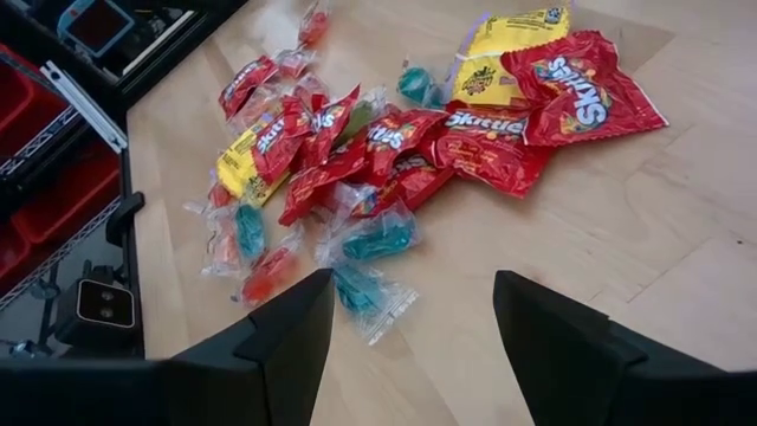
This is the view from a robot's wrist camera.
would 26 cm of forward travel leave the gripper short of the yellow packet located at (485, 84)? No.
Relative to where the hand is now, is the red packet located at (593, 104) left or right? Right.
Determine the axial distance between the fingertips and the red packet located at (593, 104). 12.5 cm.
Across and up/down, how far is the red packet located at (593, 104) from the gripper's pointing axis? Right: 10.8 cm / up: 4.0 cm.
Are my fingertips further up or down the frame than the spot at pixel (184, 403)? Up.
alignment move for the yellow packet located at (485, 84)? Right: 6.5 cm / up: 4.8 cm.
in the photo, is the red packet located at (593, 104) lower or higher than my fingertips Higher.
